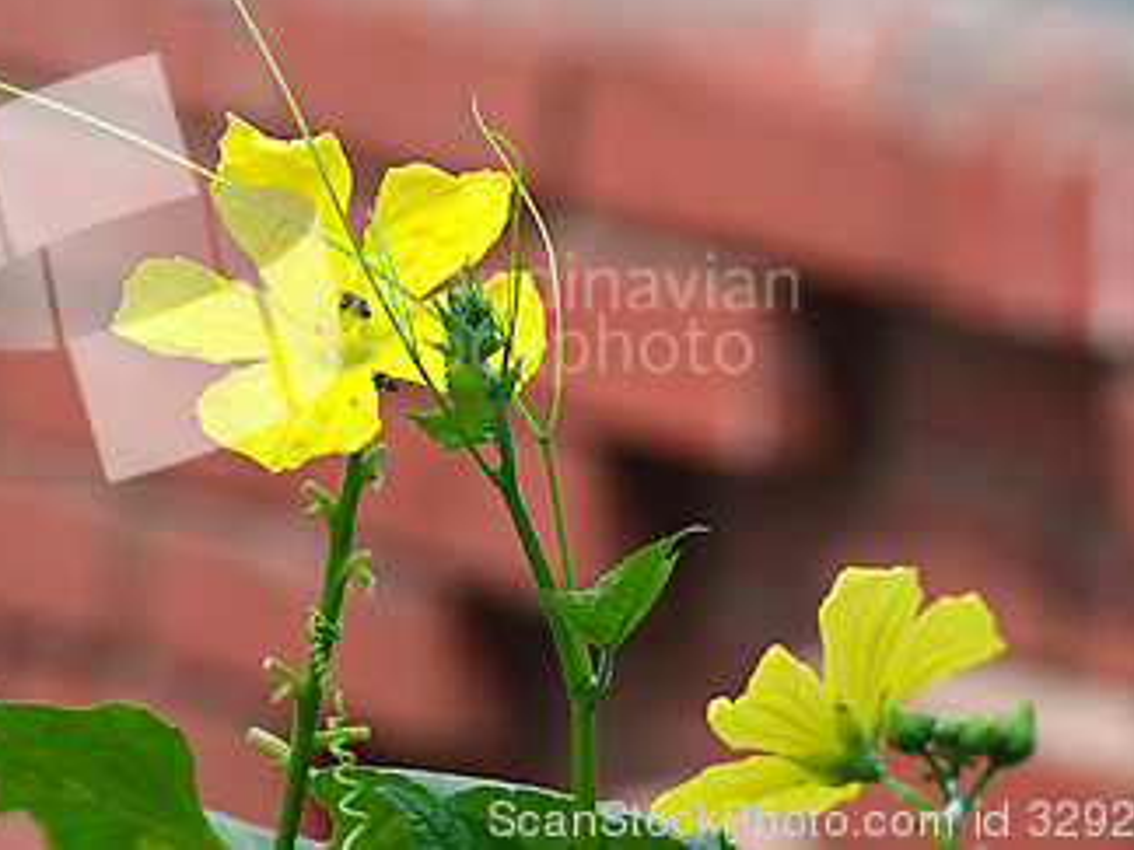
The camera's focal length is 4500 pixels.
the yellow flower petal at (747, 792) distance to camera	36.2 inches
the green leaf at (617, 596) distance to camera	33.2 inches
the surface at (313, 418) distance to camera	33.7 inches
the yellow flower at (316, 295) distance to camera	34.7 inches
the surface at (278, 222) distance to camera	34.8 inches
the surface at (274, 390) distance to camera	34.2 inches
